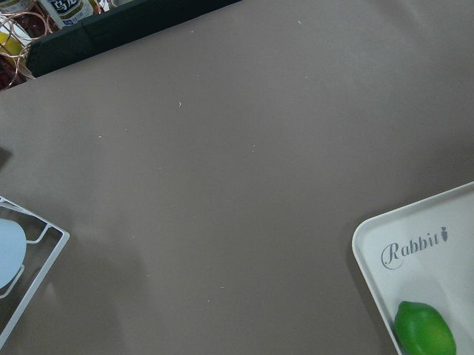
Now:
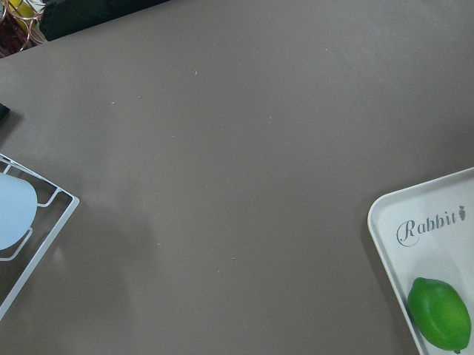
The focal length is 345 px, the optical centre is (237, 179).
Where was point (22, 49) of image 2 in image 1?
[11, 84]
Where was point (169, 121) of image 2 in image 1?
[156, 153]
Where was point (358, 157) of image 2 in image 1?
[341, 182]
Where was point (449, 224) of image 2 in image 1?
[432, 245]
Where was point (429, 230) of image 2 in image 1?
[413, 252]
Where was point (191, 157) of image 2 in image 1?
[178, 188]
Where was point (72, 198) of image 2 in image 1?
[62, 233]
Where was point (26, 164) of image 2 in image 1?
[15, 201]
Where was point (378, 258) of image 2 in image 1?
[364, 282]
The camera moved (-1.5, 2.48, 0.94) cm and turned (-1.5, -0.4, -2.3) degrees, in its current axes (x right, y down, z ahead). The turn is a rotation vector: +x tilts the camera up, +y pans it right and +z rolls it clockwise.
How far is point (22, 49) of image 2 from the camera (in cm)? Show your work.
Match in image 1: (11, 84)
Lens distortion: small
With the camera's turn undone = (11, 84) rotated by (1.5, 0.4, 2.3) degrees = (17, 66)
Disparity in y = 66 - 49 = 17 px
Pixels from centre = 66 - 179 = -113 px
Depth = (focal length * move down - pixels from centre * move ahead) / disparity = (345 * 2.48 - (-113) * 0.94) / 17 = (855.6 - (-106.22)) / 17 = 961.82 / 17 = 56.6 cm
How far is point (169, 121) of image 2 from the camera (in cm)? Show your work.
Match in image 1: (156, 153)
Lens distortion: small
With the camera's turn undone = (156, 153) rotated by (1.5, 0.4, 2.3) degrees = (160, 141)
Disparity in y = 141 - 121 = 20 px
Pixels from centre = 141 - 179 = -38 px
Depth = (focal length * move down - pixels from centre * move ahead) / disparity = (345 * 2.48 - (-38) * 0.94) / 20 = (855.6 - (-35.72)) / 20 = 891.32 / 20 = 44.6 cm
